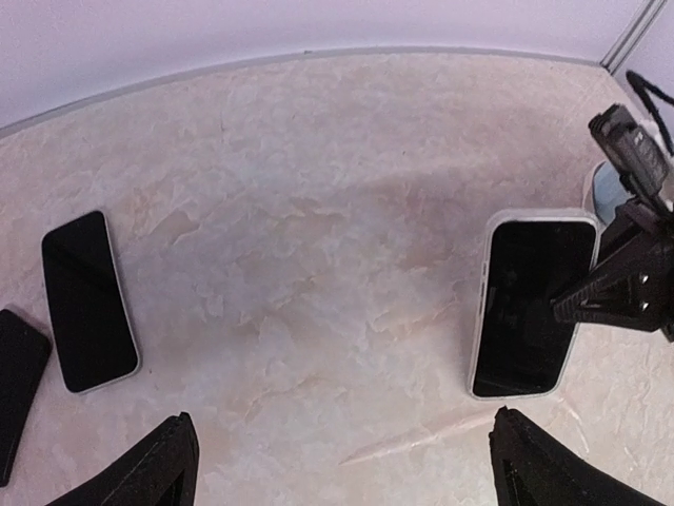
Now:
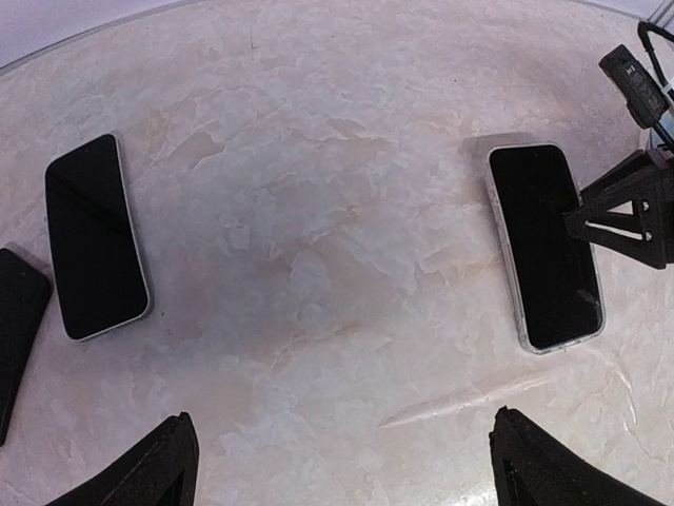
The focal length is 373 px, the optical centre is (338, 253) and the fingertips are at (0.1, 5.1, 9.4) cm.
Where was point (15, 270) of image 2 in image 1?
[17, 329]
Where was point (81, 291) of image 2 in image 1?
[78, 350]
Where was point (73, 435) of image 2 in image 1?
[73, 476]
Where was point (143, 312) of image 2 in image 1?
[134, 370]
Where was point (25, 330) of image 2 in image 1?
[28, 383]
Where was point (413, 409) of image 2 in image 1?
[369, 448]
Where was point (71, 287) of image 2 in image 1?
[69, 345]
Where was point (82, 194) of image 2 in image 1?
[76, 264]
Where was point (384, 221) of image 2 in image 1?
[339, 288]
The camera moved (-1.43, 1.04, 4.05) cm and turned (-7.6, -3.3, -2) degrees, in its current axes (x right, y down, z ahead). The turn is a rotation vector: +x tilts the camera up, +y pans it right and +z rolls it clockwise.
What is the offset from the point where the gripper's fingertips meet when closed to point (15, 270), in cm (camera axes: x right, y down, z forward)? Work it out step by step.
In image 1: (17, 329)
Lens distortion: too large to triangulate
Depth ≈ 20.2 cm
Right of the camera ≈ -23.8 cm
Down from the camera ≈ 1.2 cm
From the fingertips = (right, down, depth) − fingertips = (-23.8, 1.2, 20.2) − (0.1, 5.1, 9.4) = (-23.9, -3.9, 10.8) cm
Between the fingers? no
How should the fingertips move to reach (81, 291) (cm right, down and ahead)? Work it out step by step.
In image 1: (78, 350)
Lens distortion: too large to triangulate
Depth ≈ 20.8 cm
Right of the camera ≈ -17.2 cm
Down from the camera ≈ 2.5 cm
From the fingertips = (right, down, depth) − fingertips = (-17.2, 2.5, 20.8) − (0.1, 5.1, 9.4) = (-17.3, -2.6, 11.4) cm
Between the fingers? no
